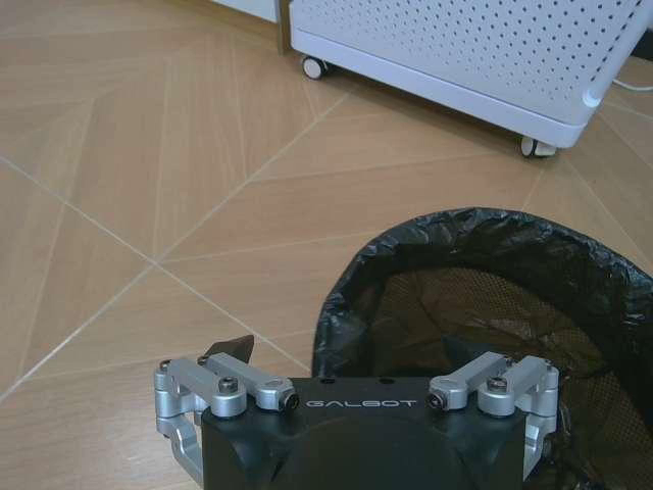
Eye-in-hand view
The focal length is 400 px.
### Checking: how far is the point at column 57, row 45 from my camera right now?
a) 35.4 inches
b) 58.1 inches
a)

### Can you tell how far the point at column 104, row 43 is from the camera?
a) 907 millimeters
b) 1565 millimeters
a)

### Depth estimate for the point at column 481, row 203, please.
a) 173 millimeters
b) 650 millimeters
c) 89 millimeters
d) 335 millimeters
b)

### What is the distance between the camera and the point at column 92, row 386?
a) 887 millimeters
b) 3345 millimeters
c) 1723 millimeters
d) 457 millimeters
d)

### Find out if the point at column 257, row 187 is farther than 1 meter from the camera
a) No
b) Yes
a)

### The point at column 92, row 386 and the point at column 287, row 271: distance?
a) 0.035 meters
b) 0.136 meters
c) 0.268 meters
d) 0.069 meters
c)

